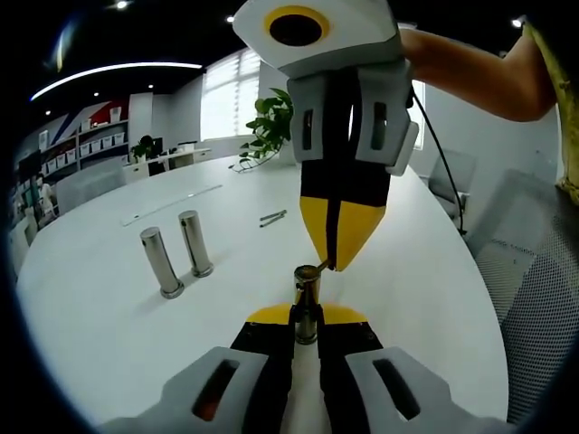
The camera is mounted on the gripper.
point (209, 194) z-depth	16.3 inches
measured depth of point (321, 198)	4.3 inches
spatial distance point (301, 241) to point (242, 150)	125.8 inches
